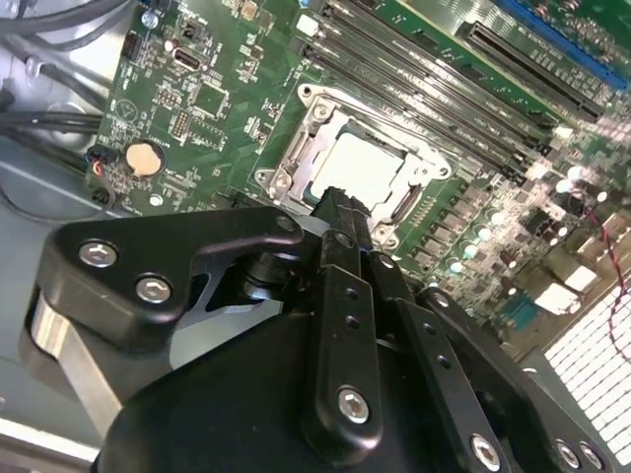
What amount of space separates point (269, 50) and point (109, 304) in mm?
179

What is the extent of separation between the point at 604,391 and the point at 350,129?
0.199m

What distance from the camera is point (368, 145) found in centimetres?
22.0

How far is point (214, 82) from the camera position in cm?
21.4

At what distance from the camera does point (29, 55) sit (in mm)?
219

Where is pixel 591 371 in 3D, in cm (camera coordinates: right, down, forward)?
(15.8, 7.8, 22.0)

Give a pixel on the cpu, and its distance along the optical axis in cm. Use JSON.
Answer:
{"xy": [357, 170], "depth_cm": 22.7}

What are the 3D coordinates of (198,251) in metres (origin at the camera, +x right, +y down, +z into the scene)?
(-0.025, 0.004, 0.084)

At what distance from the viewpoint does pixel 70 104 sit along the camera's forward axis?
23.5cm

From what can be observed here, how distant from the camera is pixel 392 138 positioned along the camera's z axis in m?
0.224

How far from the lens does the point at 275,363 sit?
0.236ft

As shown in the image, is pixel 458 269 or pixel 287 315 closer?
pixel 287 315

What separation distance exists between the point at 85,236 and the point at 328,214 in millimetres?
90

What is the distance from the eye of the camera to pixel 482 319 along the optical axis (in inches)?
11.30

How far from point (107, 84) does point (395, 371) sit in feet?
0.762

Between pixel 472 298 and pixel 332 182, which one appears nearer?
pixel 332 182

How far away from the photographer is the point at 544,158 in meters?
0.215

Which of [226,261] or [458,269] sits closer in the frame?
[226,261]
